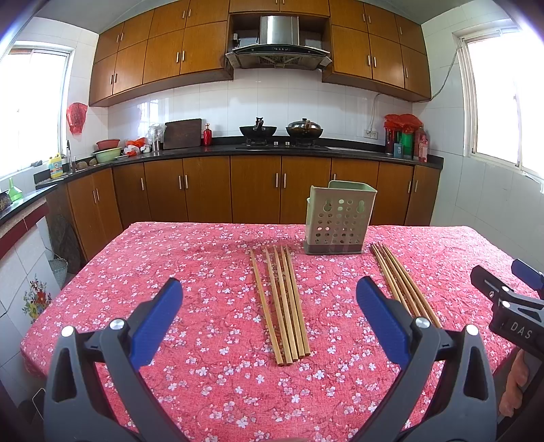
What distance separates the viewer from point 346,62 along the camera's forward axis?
1.326 m

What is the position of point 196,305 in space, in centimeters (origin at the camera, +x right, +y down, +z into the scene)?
(-11.0, 12.2, 27.8)

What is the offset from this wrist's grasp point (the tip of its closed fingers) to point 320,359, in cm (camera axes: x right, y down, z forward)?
(5.9, 12.6, 7.1)

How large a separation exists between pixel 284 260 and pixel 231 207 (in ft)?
4.231

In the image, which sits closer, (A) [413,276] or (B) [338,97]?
(A) [413,276]

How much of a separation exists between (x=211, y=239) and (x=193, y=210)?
4.158ft

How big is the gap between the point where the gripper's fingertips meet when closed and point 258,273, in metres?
0.232

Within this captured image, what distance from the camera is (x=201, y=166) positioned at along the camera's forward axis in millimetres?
1492

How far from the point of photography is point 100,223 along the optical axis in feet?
4.467

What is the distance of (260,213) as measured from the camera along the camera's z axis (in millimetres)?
1646

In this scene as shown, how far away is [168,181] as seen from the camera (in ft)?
5.009

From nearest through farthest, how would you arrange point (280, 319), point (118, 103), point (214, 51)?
1. point (280, 319)
2. point (214, 51)
3. point (118, 103)

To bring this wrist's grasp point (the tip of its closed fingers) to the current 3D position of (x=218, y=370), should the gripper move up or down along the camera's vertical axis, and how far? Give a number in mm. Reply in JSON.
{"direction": "down", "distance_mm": 130}

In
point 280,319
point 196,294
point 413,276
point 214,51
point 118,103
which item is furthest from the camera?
point 118,103

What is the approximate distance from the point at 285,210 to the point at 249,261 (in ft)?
4.156

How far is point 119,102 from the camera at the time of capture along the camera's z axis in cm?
168.6

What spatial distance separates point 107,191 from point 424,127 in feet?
10.518

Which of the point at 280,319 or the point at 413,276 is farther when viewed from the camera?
the point at 413,276

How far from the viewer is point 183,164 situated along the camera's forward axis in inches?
58.24

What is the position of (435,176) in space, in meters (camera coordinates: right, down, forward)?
(1.562, -0.433, 1.499)

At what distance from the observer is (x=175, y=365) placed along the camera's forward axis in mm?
180

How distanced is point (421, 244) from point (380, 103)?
2043mm

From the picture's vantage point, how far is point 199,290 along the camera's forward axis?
1.002ft

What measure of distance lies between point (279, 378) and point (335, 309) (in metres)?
0.136

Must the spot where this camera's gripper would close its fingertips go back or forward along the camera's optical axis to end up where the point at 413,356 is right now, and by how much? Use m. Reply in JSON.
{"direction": "back", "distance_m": 0.083}

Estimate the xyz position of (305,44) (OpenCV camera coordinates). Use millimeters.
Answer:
(362, -1826, 1547)

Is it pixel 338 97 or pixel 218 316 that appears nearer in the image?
pixel 218 316
